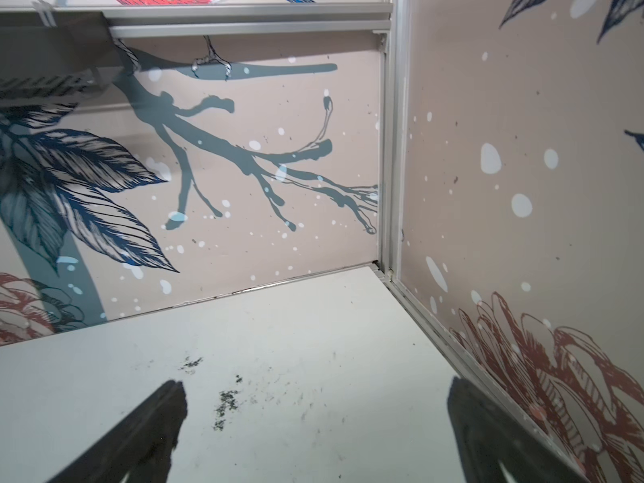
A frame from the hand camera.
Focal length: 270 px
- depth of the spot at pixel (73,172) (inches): 16.5
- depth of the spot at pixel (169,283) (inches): 20.3
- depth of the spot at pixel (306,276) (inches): 23.1
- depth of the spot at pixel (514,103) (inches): 10.6
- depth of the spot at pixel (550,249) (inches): 10.4
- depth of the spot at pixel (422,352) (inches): 14.6
